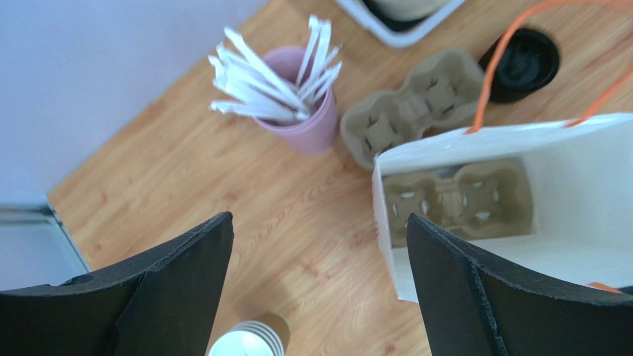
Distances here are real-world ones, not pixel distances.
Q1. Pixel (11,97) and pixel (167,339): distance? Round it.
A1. 53 centimetres

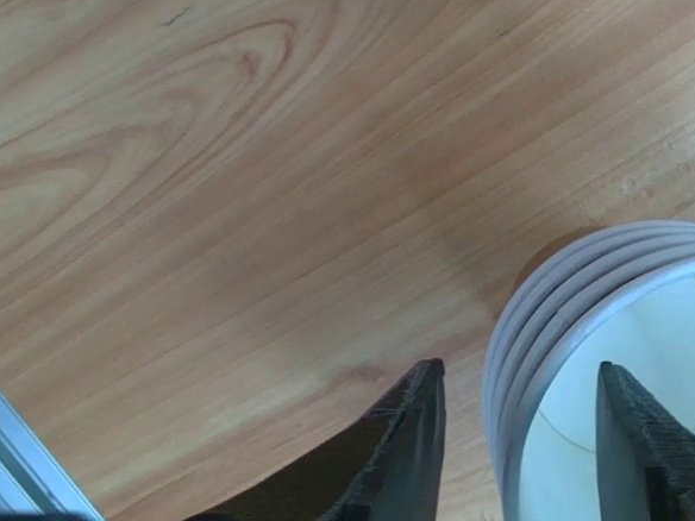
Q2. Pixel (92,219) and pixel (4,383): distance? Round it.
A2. 7 centimetres

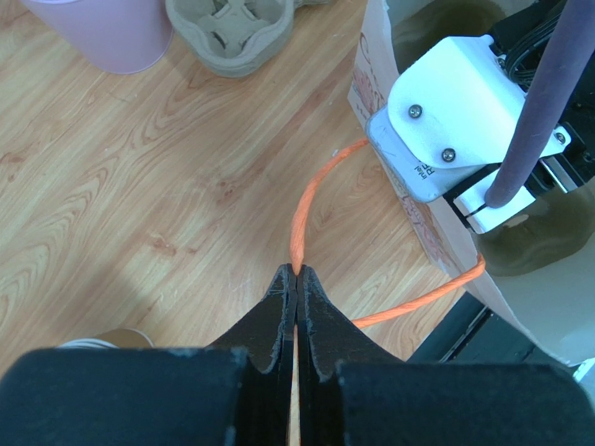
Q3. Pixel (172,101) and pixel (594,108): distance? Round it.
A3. 38 centimetres

